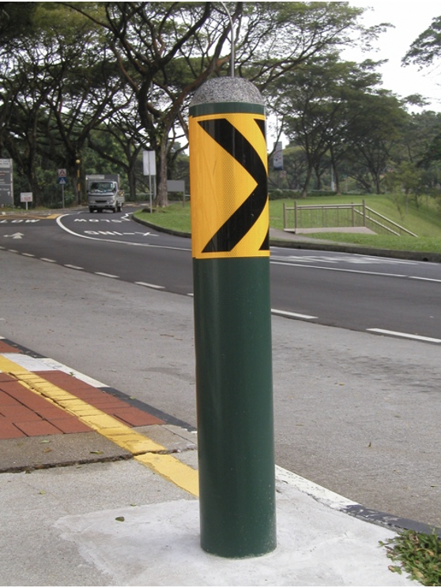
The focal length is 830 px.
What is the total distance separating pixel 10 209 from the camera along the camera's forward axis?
54.8 meters

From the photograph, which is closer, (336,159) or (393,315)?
(393,315)

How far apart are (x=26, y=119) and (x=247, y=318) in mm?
57333

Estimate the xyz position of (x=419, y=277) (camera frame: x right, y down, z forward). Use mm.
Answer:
(3523, -287, 14766)

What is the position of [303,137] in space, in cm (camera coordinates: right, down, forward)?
(664, -1262, 6700)

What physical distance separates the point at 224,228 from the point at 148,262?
49.5 ft

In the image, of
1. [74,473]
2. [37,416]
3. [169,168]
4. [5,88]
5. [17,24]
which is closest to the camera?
[74,473]

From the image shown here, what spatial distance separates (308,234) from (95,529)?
26.3 metres

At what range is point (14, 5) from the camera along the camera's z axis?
1154 inches

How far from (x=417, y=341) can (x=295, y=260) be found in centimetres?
973

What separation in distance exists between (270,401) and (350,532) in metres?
0.69

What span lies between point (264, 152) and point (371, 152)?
73.0m

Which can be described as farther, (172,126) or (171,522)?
(172,126)

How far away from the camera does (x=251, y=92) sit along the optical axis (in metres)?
2.86

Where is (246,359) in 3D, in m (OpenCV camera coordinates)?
(0.09, 0.22, 2.76)

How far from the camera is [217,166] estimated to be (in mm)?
2770

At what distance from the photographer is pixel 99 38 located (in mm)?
47938

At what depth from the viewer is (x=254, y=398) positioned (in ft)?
9.13

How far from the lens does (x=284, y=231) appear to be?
29.9m

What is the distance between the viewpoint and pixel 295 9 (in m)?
40.6

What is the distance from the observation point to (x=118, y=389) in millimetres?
6344

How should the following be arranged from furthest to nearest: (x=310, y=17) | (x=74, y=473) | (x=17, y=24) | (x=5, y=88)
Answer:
1. (x=5, y=88)
2. (x=310, y=17)
3. (x=17, y=24)
4. (x=74, y=473)

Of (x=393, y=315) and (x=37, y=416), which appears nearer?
(x=37, y=416)
